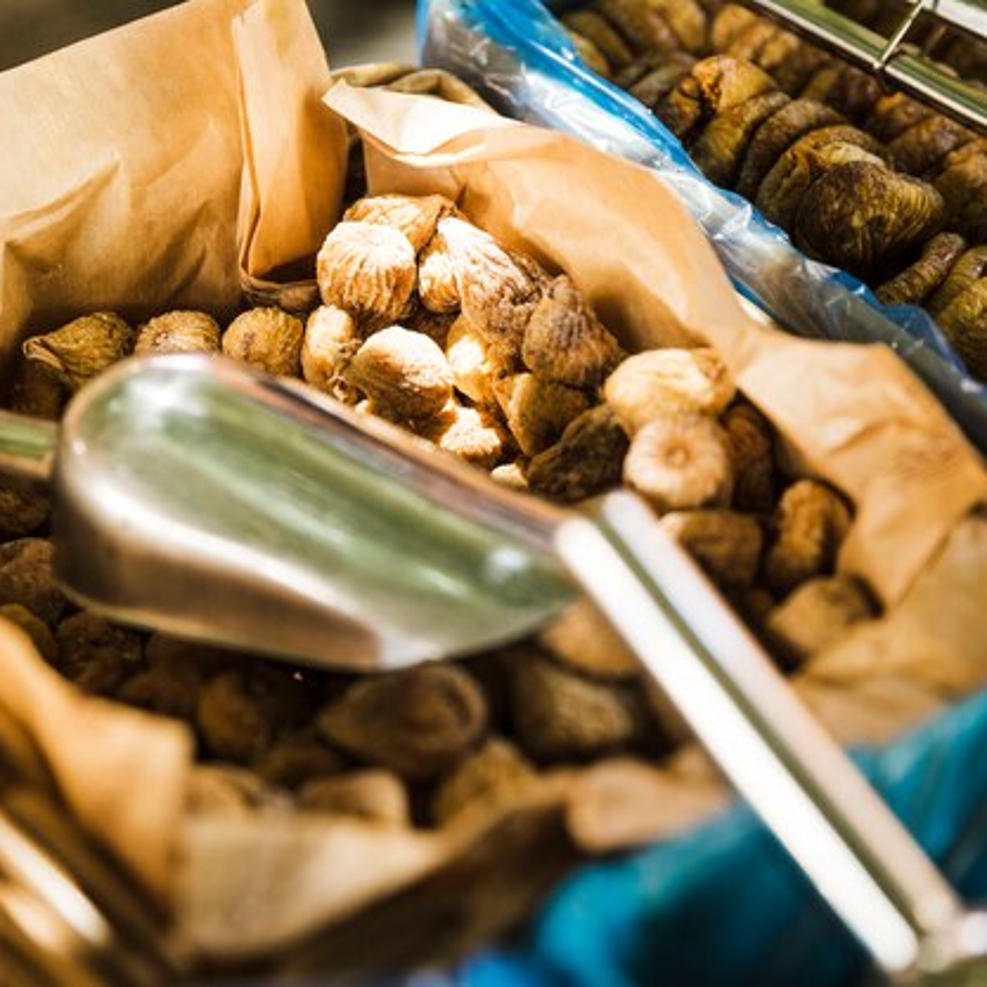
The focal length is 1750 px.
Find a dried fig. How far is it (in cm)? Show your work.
Pixel: (408, 720)
Endpoints: (315, 725), (486, 715)
Span in pixels = √((486 - 315)² + (725 - 715)²) = 171 px
Physical span ≈ 3.7 cm
Distance from the camera = focal length · physical span / span in pixels = 1750 · 3.7 / 171 = 37.9 cm
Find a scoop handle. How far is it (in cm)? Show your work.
Pixel: (760, 730)
Endpoints: (585, 512), (926, 938)
Span in pixels = √((926 - 585)² + (938 - 512)²) = 546 px
Physical span ≈ 10.1 cm
Distance from the camera = focal length · physical span / span in pixels = 1750 · 10.1 / 546 = 32.4 cm
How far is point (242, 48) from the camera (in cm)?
50.0
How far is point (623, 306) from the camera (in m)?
0.490
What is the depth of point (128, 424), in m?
0.394
